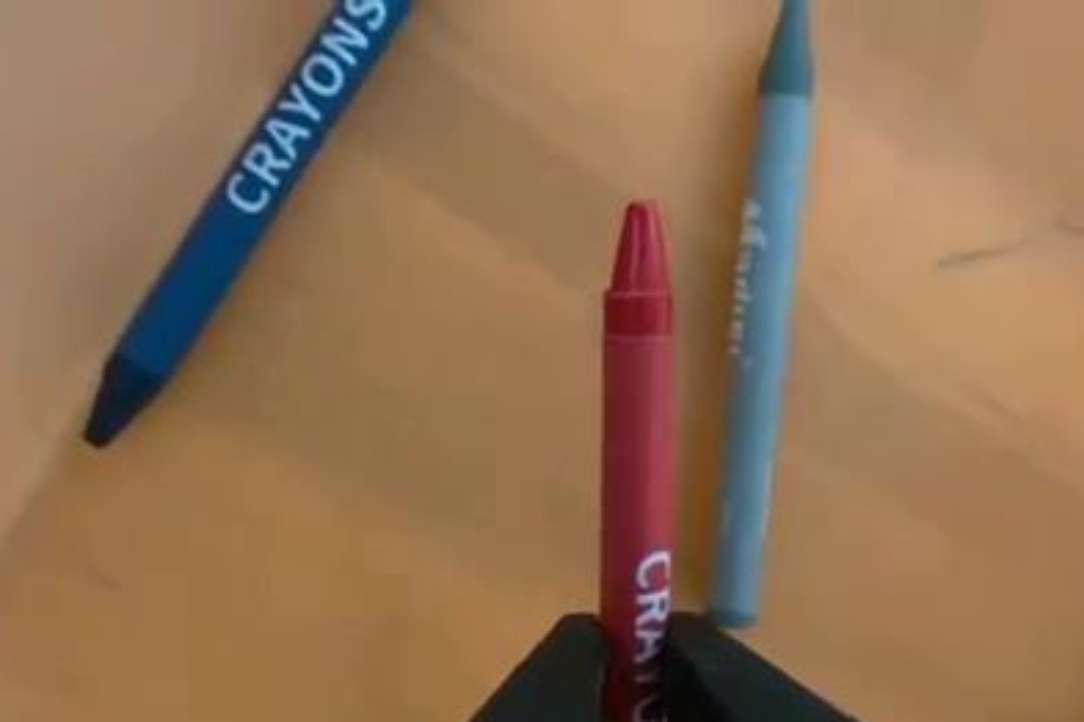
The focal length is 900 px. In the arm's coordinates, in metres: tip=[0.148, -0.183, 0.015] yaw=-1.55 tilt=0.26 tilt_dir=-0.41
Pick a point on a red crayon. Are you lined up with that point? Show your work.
Red crayon: pixel (635, 301)
Spot straight below the gripper: (602, 593)
Gap right in the image ≈ -0.004 m
Gap up in the image ≈ 0.041 m
Image right, in the arm's axes = (cos(yaw), sin(yaw)) = (cos(-1.55), sin(-1.55)) = (0.021, -1.000)
Image up, in the arm's axes = (-sin(yaw), cos(yaw)) = (1.000, 0.021)
Move = gap right × image right + gap up × image up = -0.004 × (0.021, -1.000) + 0.041 × (1.000, 0.021) = (0.041, 0.005) m
Goal = tip + move = (0.148, -0.183) + (0.041, 0.005) = (0.189, -0.178) m
Length of the move = √(0.041² + 0.005²) = 0.041 m
Lined up (within 0.02 m)? 0.041 ≥ 0.02, so no
